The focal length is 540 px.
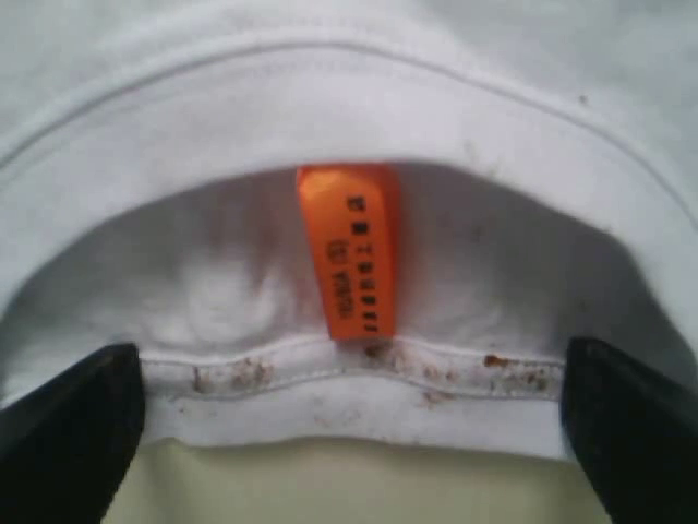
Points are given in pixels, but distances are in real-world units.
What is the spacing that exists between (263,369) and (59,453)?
0.04 meters

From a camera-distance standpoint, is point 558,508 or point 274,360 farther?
point 558,508

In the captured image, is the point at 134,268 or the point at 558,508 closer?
the point at 134,268

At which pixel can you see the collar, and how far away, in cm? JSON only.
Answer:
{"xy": [349, 382], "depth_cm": 11.5}

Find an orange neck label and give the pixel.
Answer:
(349, 251)

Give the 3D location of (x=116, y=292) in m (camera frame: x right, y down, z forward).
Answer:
(-0.044, 0.010, 0.103)

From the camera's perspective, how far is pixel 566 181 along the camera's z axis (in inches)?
3.44

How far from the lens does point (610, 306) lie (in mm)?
101

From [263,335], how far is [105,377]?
0.099 feet

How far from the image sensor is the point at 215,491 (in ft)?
0.45

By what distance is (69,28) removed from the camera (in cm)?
9.5

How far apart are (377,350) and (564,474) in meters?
0.07

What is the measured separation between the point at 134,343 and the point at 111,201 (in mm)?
40

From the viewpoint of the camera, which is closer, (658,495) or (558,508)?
(658,495)

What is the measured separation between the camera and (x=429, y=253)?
9.9 cm

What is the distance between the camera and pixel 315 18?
9.3cm

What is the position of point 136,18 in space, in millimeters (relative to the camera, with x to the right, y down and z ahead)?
(-36, -38, 94)

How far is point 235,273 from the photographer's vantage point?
10.3 cm

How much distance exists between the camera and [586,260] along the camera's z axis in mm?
97
